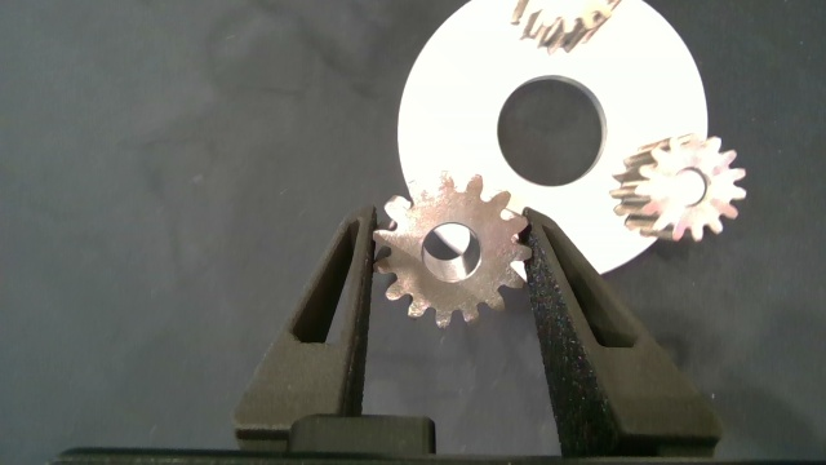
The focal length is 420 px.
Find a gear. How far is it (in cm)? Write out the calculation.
Pixel: (452, 283)
Edges: (394, 273), (525, 220)
Span in pixels = √((525 − 394)² + (273 − 220)²) = 141 px
Physical span ≈ 3.7 cm
Depth = focal length × physical span / span in pixels = 420 × 3.7 / 141 = 11.0 cm
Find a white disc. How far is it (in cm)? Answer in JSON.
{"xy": [633, 69], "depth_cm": 18.9}
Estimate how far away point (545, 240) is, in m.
0.103
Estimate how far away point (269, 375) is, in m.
0.070
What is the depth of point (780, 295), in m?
0.200
